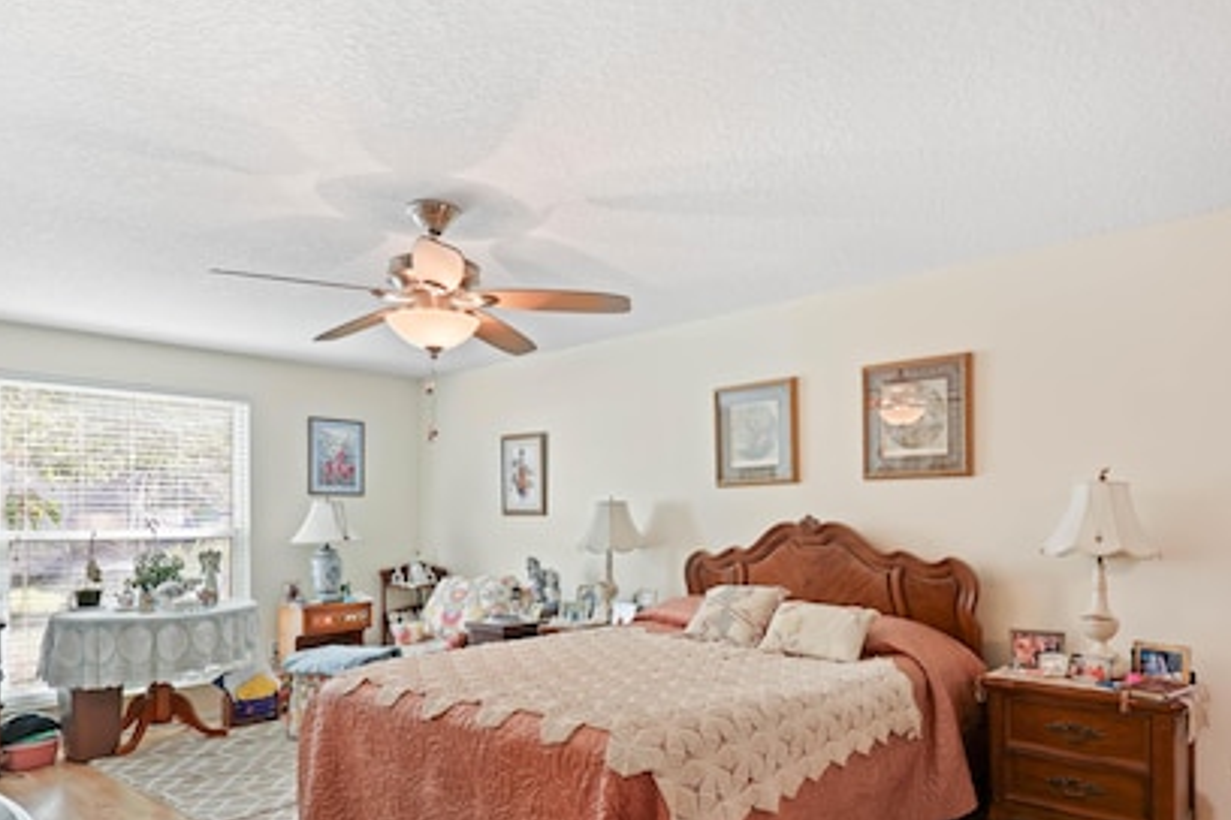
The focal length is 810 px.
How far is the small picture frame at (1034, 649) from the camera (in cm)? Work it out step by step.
Endpoints: (1009, 648), (1066, 648)
Physical size ~ 24.3 cm
Size in pixels = 1066 - 1009 = 57 px
Distance = focal length * physical size / size in pixels = 810 * 24.3 / 57 = 345.3 cm
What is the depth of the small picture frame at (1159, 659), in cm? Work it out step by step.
Endpoints: (1130, 658), (1192, 665)
Physical size ~ 24.4 cm
Size in pixels = sqrt((1192 - 1130)**2 + (665 - 658)**2) = 62 px
Distance = focal length * physical size / size in pixels = 810 * 24.4 / 62 = 318.8 cm
